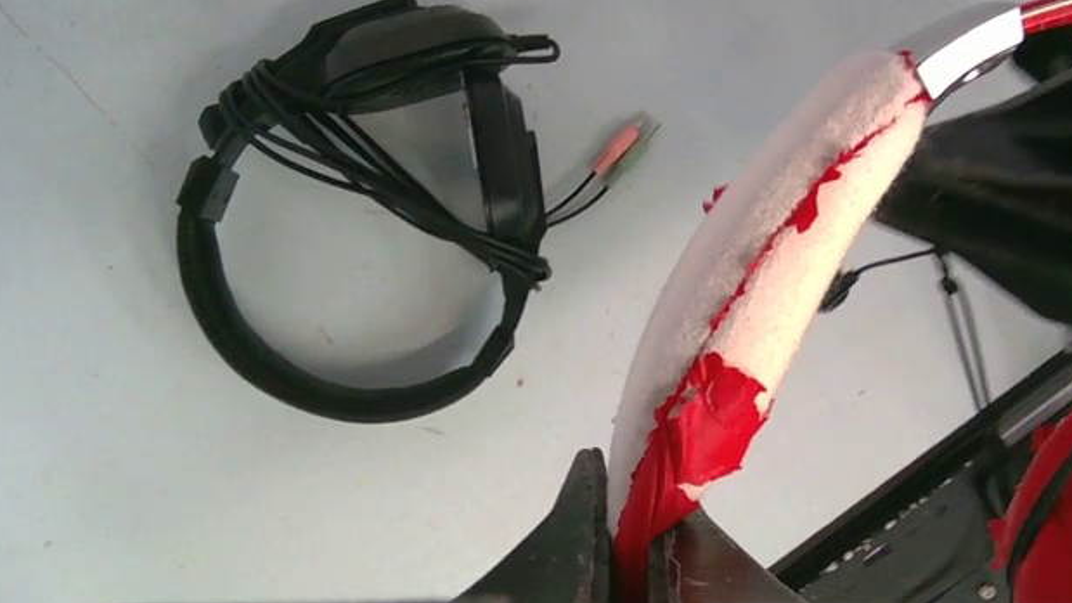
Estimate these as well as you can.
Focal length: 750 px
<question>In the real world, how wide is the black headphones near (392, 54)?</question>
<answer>15.7 cm</answer>
